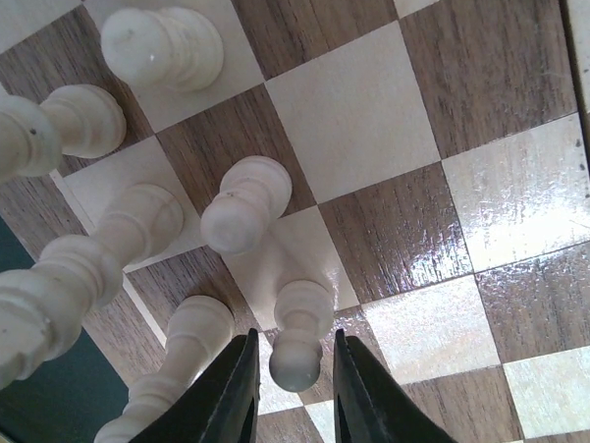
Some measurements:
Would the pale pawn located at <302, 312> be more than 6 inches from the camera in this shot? no
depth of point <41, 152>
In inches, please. 2.7
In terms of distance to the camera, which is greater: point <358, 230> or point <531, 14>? point <358, 230>
